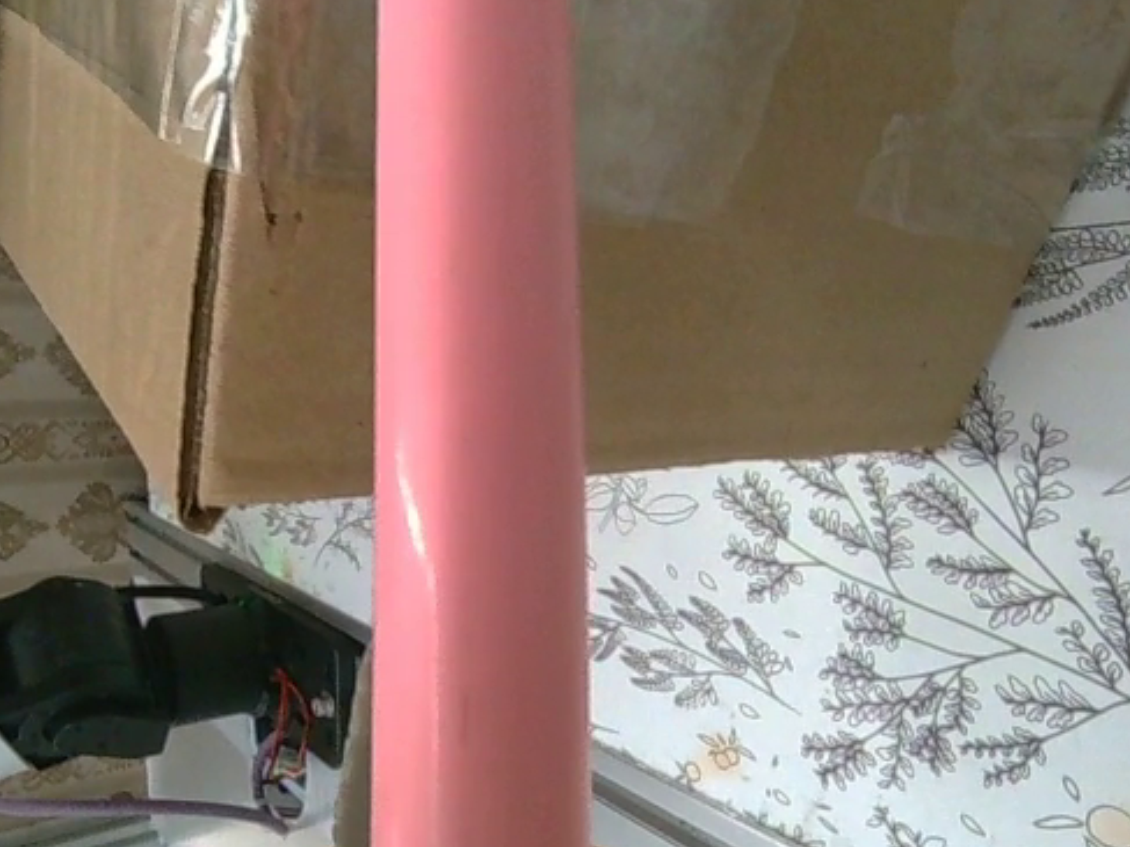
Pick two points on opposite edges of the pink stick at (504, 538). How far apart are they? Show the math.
Real size ~ 1.3 cm
Opposite edges: (379, 538), (583, 538)
Size in the image = 583 - 379 = 204 px
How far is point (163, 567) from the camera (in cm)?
70.3
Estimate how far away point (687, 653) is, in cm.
26.3
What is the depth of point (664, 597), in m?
0.268
